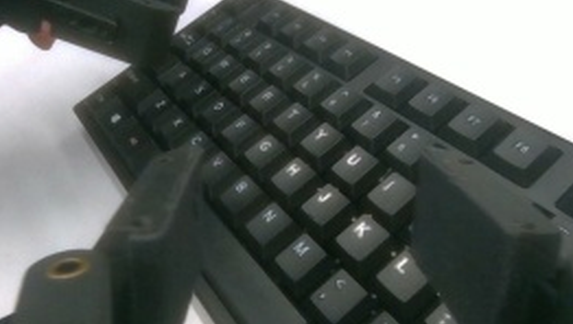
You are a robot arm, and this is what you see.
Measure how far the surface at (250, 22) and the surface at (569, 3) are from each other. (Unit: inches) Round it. 6 inches
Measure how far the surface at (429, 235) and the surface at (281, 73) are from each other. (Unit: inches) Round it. 5 inches
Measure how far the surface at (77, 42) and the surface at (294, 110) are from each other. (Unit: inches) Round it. 3 inches
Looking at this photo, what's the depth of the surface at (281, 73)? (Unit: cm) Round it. 22 centimeters
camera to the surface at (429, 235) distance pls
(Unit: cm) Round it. 10 centimeters
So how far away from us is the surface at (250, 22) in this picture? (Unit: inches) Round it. 10 inches
